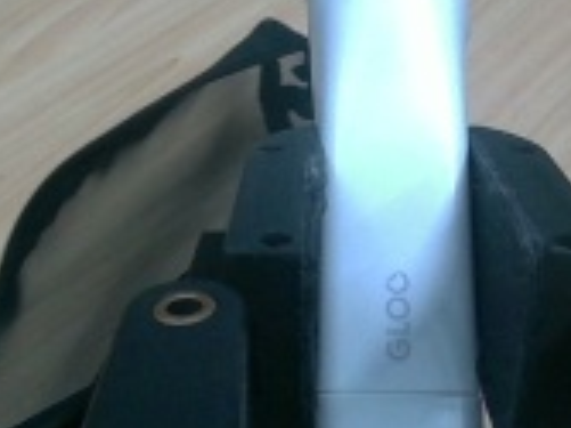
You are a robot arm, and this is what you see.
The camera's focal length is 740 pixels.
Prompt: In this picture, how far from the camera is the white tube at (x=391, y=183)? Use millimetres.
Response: 99 millimetres

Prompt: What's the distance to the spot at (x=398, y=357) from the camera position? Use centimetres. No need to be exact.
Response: 9 centimetres

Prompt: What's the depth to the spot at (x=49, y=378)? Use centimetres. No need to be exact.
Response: 25 centimetres

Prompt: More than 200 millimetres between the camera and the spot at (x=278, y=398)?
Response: no

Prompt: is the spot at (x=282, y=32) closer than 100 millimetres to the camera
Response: no

